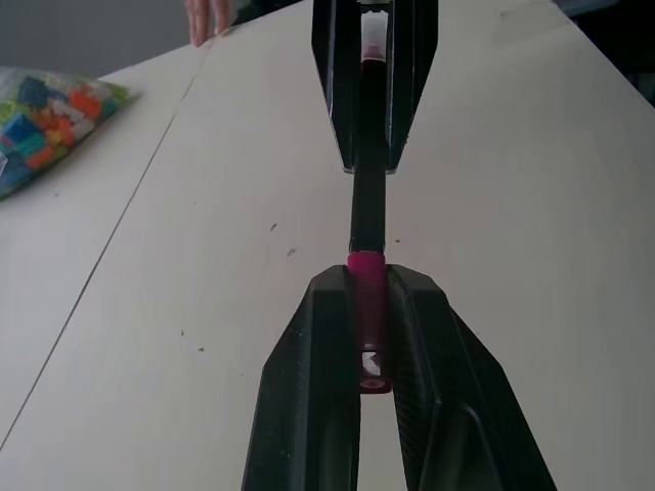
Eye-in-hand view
Please report the distance between the lens and point (19, 462).
approximately 20.2 cm

Say which is more distant from the camera: the small red cap near (367, 308) or point (297, 376).
the small red cap near (367, 308)

So which is further, point (411, 90) or point (216, 327)?
point (216, 327)

How far into the scene is point (143, 285), counting from the camera?
approximately 25.6 cm

Which of point (73, 178) and point (649, 114) is at the front, depth-wise?
point (649, 114)

